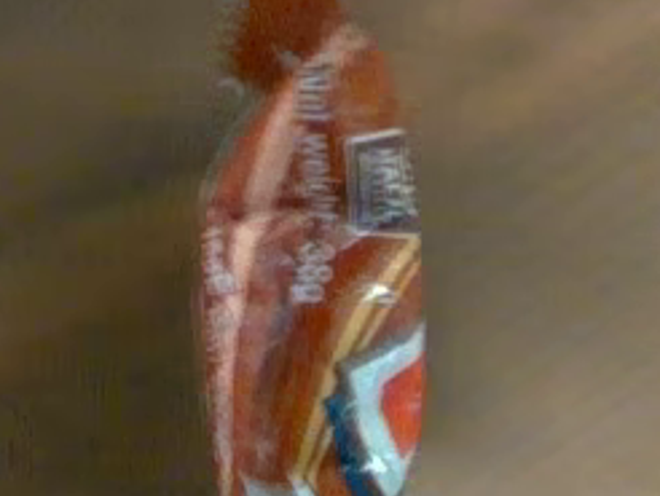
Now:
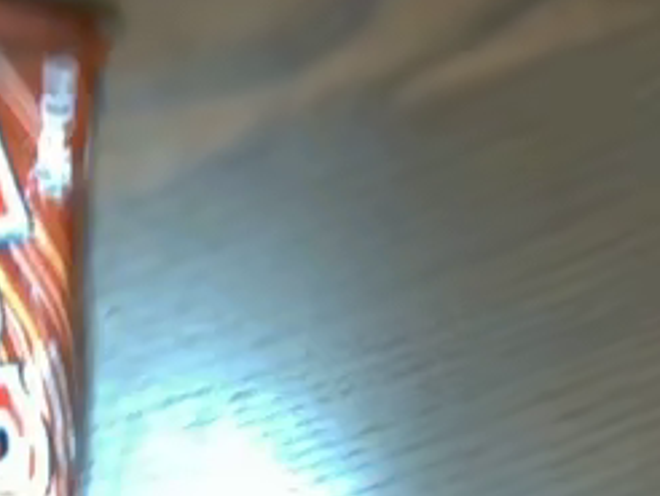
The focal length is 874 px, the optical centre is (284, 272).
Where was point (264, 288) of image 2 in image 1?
hidden
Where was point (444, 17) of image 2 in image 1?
[449, 65]
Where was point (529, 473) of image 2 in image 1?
out of view
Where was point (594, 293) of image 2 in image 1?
out of view
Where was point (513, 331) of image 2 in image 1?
[605, 447]
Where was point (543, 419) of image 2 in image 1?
out of view
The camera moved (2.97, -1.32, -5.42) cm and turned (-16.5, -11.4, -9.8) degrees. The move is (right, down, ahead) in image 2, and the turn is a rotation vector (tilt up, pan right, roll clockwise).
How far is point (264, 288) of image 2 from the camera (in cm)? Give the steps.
Same point in image 1: hidden, so can't triangulate
Depth by eye ~ 18.7 cm
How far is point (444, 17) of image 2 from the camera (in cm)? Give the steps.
Same point in image 1: (449, 65)
Lens distortion: small
Without the rotation = (449, 65) rotated by (16.5, 11.4, 9.8) degrees = (737, -199)
Disparity in x = 737 - 444 = 293 px
Pixels from centre = 737 - 284 = 453 px
Depth = (focal length * move right - pixels from centre * move ahead) / disparity = (874 * 2.97 - 453 * (-5.42)) / 293 = (2595.78 - (-2455.26)) / 293 = 5051.04 / 293 = 17.2 cm
